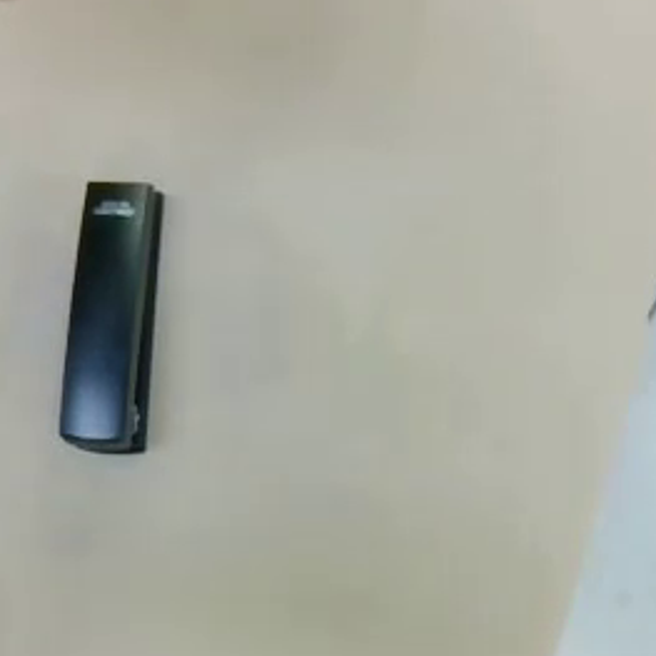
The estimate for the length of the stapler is 11.2 cm.
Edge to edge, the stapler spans 3.4 cm.
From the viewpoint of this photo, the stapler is 36.2 cm away.
